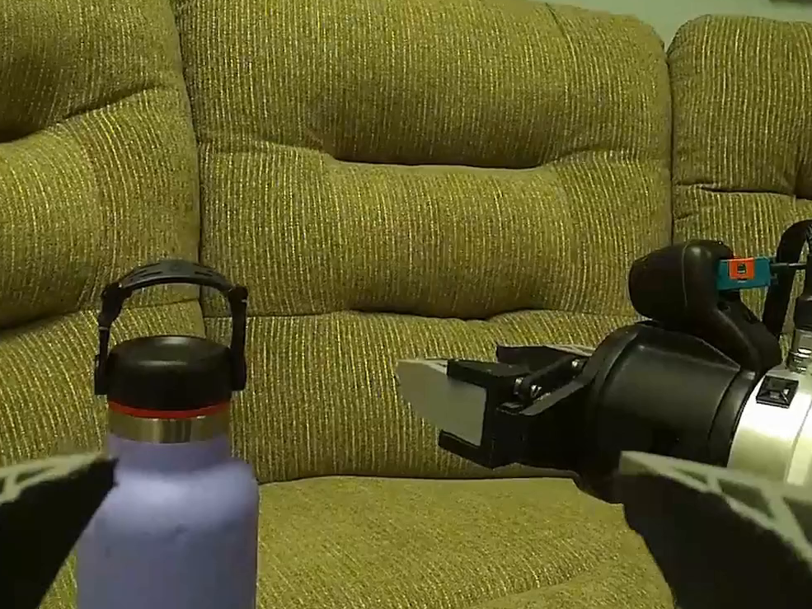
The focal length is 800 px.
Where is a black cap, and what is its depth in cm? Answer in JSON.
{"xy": [154, 375], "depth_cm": 28.4}
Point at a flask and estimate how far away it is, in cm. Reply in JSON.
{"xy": [169, 539], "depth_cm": 28.6}
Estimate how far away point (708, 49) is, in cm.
112.9
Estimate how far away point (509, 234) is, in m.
1.053
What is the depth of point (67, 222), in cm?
80.9
